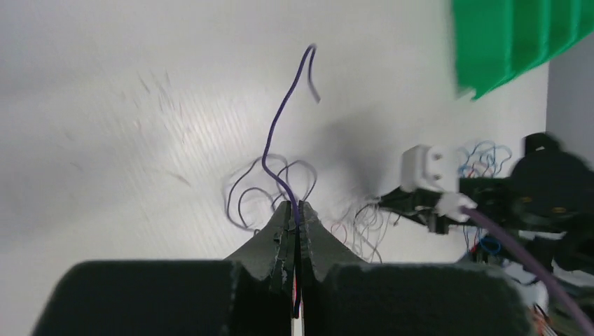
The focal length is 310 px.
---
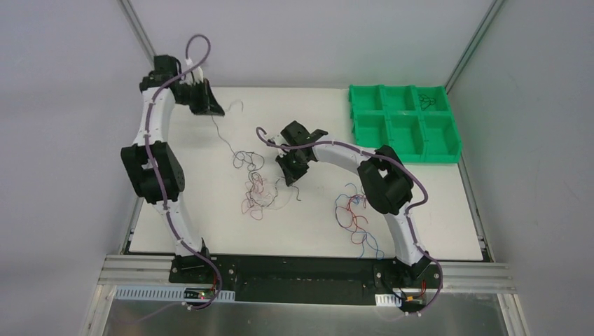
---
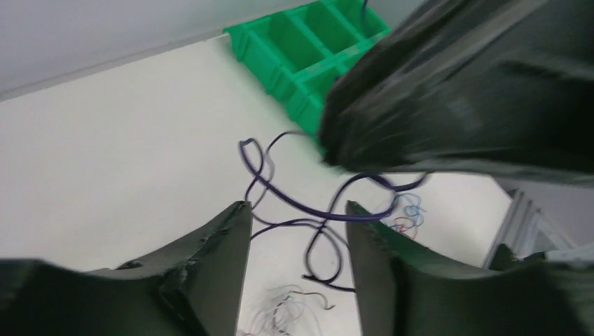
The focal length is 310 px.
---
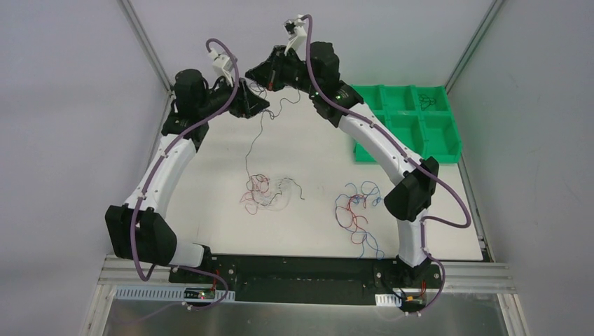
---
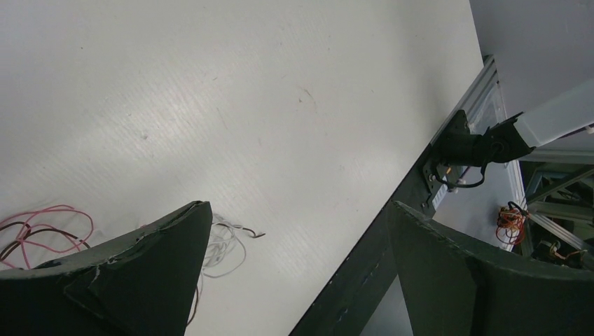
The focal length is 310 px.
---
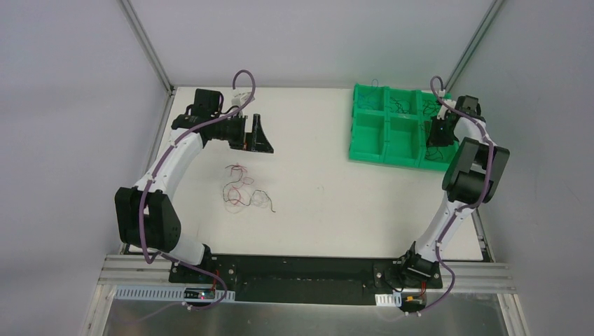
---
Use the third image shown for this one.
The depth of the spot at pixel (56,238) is 364 mm.
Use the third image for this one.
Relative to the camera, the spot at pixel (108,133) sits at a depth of 444 mm.
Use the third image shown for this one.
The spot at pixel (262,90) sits 599 mm from the camera.
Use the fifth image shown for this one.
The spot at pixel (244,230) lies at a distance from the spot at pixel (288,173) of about 87 mm.
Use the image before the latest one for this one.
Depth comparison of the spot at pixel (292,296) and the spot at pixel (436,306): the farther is the spot at pixel (292,296).
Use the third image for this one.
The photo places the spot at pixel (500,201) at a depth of 755 mm.
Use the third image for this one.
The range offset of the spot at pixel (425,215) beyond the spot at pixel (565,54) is 556 mm.
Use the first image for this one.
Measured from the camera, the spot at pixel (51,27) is 233 mm away.
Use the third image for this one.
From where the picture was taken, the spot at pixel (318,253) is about 489 mm away.
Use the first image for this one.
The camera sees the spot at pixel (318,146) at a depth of 385 mm.
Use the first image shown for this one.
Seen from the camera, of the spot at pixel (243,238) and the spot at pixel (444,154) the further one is the spot at pixel (243,238).
